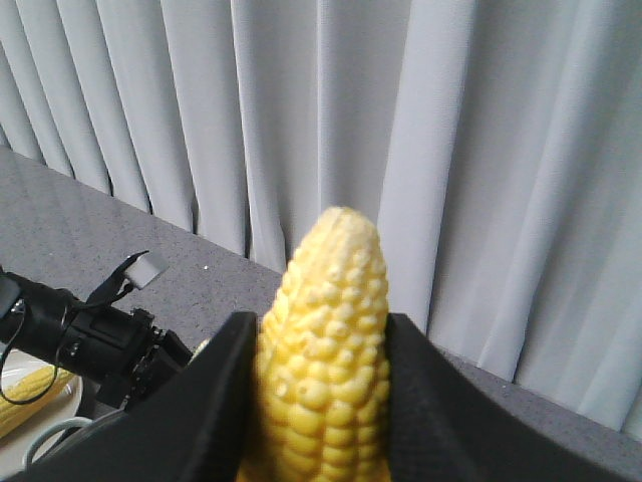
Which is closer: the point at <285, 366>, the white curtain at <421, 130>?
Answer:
point at <285, 366>
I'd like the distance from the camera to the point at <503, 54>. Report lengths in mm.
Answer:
486
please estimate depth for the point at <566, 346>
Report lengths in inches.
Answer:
23.3
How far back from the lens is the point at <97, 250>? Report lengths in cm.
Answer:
88.4
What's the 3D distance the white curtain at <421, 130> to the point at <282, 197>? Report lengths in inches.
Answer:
10.9
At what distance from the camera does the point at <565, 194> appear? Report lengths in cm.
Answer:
50.0
